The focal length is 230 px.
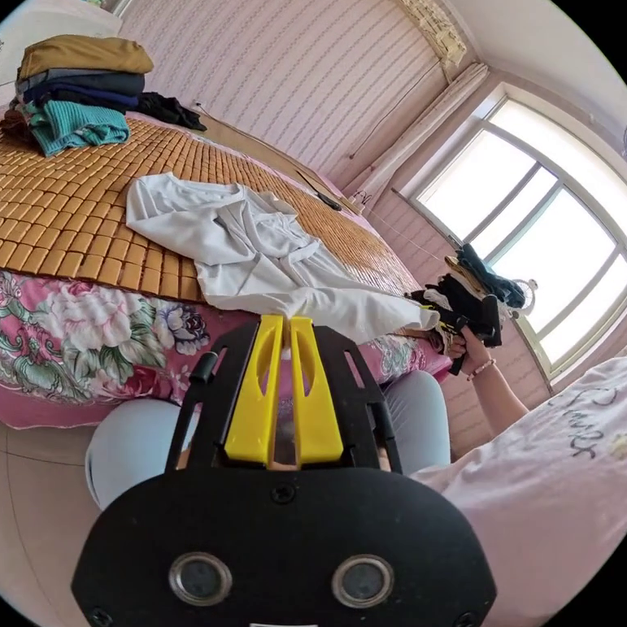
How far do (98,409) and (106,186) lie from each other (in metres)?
0.383

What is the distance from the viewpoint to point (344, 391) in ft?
0.263

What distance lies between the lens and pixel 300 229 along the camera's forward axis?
701 millimetres

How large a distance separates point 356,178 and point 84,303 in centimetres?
288.0

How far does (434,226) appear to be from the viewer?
80.35 inches

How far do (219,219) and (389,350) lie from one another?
0.496m

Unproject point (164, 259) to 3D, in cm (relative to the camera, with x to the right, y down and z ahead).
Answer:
(-21.5, -7.9, 28.3)

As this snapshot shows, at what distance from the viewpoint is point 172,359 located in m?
0.222

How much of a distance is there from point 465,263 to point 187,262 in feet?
3.261

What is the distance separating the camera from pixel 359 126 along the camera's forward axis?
193.3 cm

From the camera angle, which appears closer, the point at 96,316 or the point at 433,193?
the point at 96,316

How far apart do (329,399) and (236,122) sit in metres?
2.360

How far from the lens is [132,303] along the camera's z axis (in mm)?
212

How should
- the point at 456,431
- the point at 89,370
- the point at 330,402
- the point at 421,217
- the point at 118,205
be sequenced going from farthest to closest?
the point at 421,217 → the point at 456,431 → the point at 118,205 → the point at 89,370 → the point at 330,402

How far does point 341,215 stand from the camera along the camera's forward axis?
1.322 meters

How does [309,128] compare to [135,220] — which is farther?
[309,128]

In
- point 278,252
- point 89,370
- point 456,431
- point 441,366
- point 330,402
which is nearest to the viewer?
point 330,402

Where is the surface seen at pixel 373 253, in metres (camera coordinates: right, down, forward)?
(0.323, -0.317, 1.176)

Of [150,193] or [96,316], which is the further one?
[150,193]

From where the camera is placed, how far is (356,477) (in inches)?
1.97

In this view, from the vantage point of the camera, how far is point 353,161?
7.507 ft

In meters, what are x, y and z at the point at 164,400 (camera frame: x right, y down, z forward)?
(-0.171, 0.102, 0.219)

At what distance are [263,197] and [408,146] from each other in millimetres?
2338
